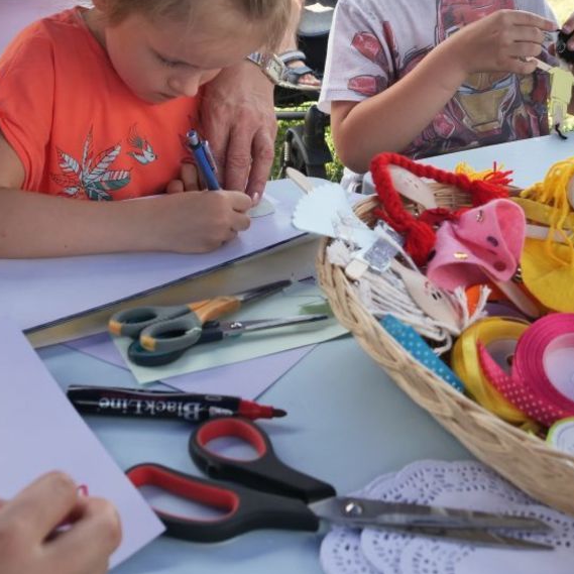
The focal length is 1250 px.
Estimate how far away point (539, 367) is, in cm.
74.7
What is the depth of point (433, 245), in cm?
86.1
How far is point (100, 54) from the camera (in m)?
1.140
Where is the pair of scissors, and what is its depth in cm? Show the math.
Location: (302, 497)
Edges: (126, 471), (549, 548)
Apparent size = sqrt((549 - 126)^2 + (548 - 471)^2) = 430 px
Actual size: about 23.3 cm
Distance = focal length * actual size / apparent size = 1250 * 23.3 / 430 = 67.7 cm
